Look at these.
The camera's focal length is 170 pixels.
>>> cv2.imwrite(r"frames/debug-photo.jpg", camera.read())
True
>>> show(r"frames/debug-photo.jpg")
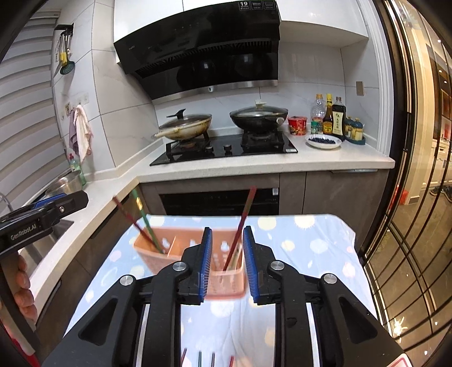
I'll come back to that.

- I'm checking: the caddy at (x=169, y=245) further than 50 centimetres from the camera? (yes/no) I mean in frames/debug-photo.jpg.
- no
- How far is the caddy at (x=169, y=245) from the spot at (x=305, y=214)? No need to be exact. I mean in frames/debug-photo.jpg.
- Estimated: 70 centimetres.
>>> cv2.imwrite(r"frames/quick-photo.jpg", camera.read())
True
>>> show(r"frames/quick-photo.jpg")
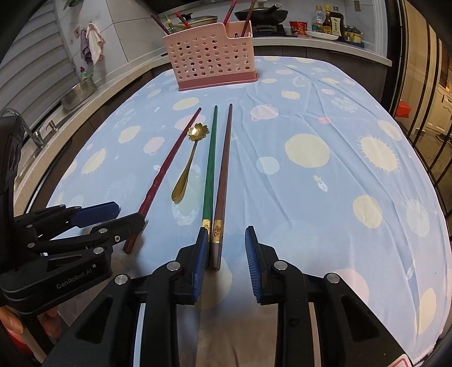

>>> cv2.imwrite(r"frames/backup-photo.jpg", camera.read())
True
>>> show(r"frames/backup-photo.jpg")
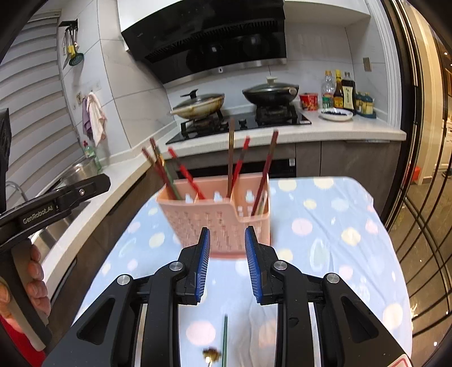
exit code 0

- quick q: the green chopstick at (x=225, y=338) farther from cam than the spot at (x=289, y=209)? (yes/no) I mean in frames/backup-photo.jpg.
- no
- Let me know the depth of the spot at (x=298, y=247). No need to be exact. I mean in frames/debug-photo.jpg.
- It's 39 centimetres away.
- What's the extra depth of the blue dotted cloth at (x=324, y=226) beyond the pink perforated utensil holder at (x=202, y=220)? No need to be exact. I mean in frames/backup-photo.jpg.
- Something like 6 centimetres.
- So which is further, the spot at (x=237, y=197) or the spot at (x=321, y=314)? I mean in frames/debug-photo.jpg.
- The spot at (x=237, y=197), I'd say.
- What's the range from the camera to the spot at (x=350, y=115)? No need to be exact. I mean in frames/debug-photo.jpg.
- I'd say 94 centimetres.
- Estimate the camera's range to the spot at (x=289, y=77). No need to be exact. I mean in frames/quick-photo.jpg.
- It's 32 centimetres away.
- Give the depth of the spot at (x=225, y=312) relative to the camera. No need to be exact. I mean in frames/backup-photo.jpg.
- It's 23 centimetres away.
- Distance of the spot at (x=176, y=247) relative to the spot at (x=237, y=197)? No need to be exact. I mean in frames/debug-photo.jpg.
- Looks like 53 centimetres.
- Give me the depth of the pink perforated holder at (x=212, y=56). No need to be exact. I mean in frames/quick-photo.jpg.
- About 28 centimetres.
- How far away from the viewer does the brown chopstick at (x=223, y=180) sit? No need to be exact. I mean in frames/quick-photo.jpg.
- It's 17 centimetres away.
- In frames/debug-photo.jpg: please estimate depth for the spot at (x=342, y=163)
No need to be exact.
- 63 centimetres, roughly.
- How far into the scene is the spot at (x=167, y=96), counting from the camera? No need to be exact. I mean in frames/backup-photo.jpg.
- It's about 118 centimetres away.
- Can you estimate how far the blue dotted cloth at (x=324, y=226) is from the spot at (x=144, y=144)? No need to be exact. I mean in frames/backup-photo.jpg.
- About 99 centimetres, straight-line.
